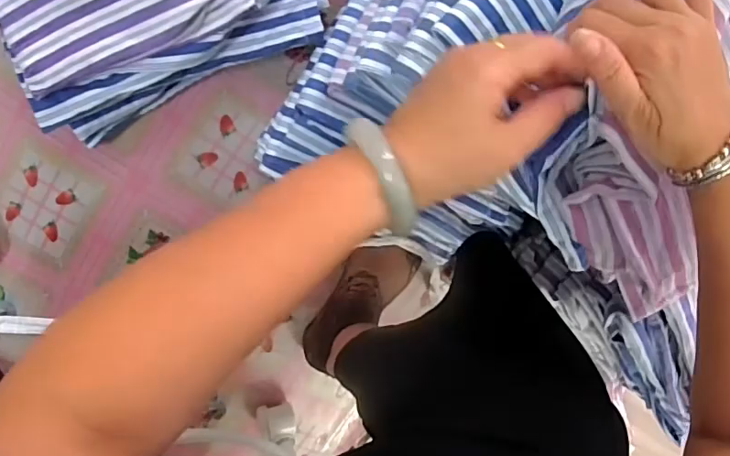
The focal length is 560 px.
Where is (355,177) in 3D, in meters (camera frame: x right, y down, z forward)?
(-0.005, -0.025, 0.275)

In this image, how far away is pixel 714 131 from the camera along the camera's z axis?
10.11 inches

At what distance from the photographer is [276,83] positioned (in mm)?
577

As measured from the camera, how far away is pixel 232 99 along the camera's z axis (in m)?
0.566

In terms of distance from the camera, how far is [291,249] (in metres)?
0.263

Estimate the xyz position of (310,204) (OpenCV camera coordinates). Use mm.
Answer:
(-26, -11, 268)

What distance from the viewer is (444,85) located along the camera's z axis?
27.8 centimetres

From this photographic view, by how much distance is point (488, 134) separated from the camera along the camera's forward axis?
0.270 meters

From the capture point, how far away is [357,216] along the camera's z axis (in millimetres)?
276

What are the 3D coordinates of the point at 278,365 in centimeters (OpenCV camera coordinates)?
(-11.1, 17.1, 69.1)

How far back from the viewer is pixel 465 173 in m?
0.275

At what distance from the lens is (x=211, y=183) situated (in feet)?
1.918
